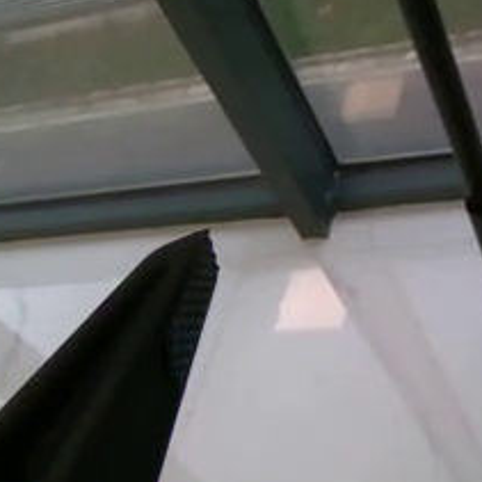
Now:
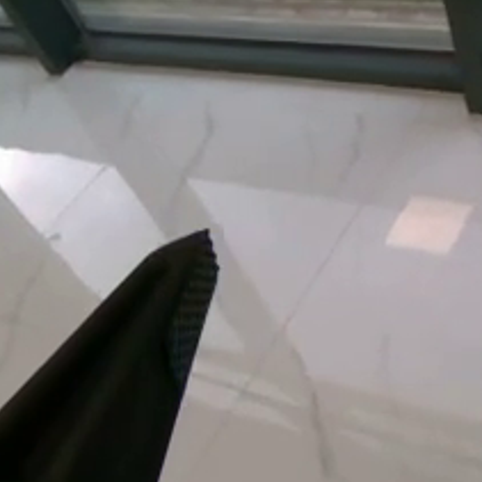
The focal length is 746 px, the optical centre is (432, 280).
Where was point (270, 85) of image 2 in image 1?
[81, 246]
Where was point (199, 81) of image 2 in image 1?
[1, 255]
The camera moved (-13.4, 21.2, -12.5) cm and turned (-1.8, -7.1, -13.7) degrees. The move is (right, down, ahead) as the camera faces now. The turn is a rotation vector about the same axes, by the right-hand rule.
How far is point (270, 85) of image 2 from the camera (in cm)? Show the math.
Match in image 1: (81, 246)
Lens distortion: small
Corrected for the turn = (81, 246) rotated by (1.8, 7.1, 13.7) degrees = (206, 157)
Disparity in y = 157 − 85 = 72 px
Pixels from centre = 157 − 280 = -123 px
Depth = (focal length × move down − pixels from centre × move ahead) / disparity = (746 × 21.2 − (-123) × (-12.5)) / 72 = (15815.2 − 1537.5) / 72 = 14277.7 / 72 = 198.3 cm
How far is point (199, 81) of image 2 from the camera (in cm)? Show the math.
Match in image 1: (1, 255)
Lens distortion: small
Corrected for the turn = (1, 255) rotated by (1.8, 7.1, 13.7) degrees = (134, 149)
Disparity in y = 149 − 81 = 68 px
Pixels from centre = 149 − 280 = -131 px
Depth = (focal length × move down − pixels from centre × move ahead) / disparity = (746 × 21.2 − (-131) × (-12.5)) / 68 = (15815.2 − 1637.5) / 68 = 14177.7 / 68 = 208.5 cm
